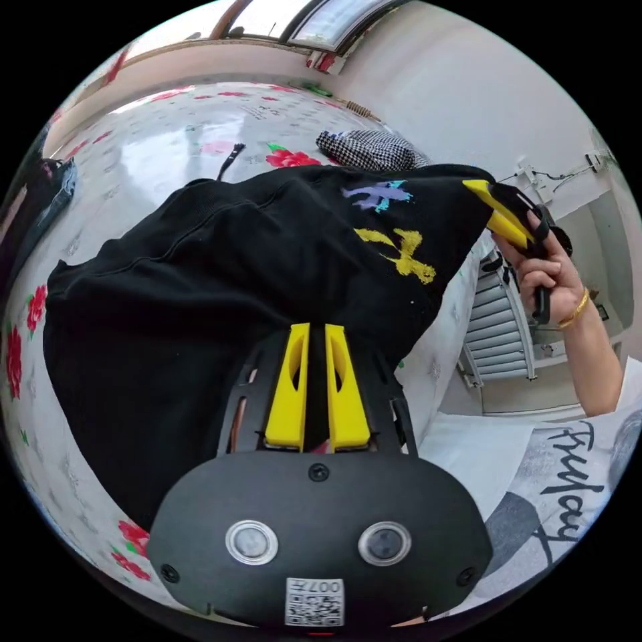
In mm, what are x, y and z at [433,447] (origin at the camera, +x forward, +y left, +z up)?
(238, -182, -200)

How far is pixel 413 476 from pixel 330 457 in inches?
1.08

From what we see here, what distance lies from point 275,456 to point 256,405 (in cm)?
2.5

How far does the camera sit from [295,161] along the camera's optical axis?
340 mm

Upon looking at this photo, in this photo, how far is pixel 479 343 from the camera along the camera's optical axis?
1413 millimetres

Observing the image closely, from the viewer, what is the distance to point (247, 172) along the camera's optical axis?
0.900ft

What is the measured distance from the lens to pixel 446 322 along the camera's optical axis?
0.40 m

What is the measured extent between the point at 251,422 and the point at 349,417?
38 millimetres

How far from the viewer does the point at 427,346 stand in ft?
1.11

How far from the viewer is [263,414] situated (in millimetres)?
67

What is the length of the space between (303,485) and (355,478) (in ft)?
0.05

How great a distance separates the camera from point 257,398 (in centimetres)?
7.2

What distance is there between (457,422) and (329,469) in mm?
350

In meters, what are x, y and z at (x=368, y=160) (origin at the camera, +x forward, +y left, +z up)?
(0.416, -0.135, 0.484)

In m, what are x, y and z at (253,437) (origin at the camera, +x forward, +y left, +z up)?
(0.060, 0.025, -0.041)

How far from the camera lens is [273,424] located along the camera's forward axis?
65mm

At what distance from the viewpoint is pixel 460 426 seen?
0.24 m
